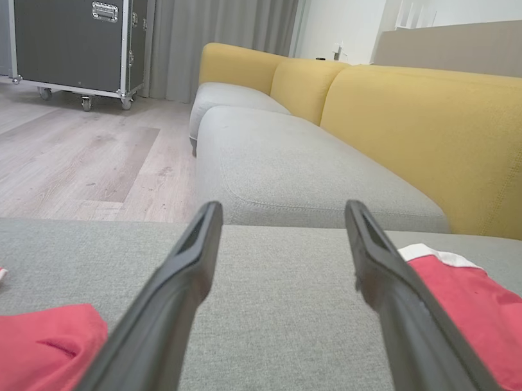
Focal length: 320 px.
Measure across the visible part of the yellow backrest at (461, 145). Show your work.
Actual size ≈ 41.5 cm
Endpoints: (449, 223), (474, 73)
Size in pixels = √((474 - 449)² + (223 - 73)²) = 152 px
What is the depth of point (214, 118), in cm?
125.0
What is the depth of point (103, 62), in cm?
215.5
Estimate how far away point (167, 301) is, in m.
0.07
